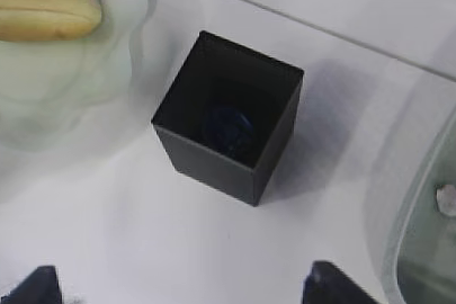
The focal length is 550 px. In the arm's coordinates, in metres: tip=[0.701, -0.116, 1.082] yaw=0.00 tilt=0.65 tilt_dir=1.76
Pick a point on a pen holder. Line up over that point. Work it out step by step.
Pen holder: pixel (224, 117)
Spot straight below the gripper: (228, 279)
Error right in the picture ≈ 0.001 m
Error up in the picture ≈ 0.122 m
Picture right, in the arm's axes = (cos(yaw), sin(yaw)) = (cos(0.00), sin(0.00)) = (1.000, 0.000)
Picture up, in the arm's axes = (-sin(yaw), cos(yaw)) = (0.000, 1.000)
Move = error right × picture right + error up × picture up = 0.001 × (1.000, 0.000) + 0.122 × (0.000, 1.000) = (0.001, 0.122) m
New position = tip + move = (0.701, -0.116) + (0.001, 0.122) = (0.702, 0.006) m
Distance to move = √(0.001² + 0.122²) = 0.122 m
Lined up before the move (within 0.02 m)? 0.122 ≥ 0.02, so no
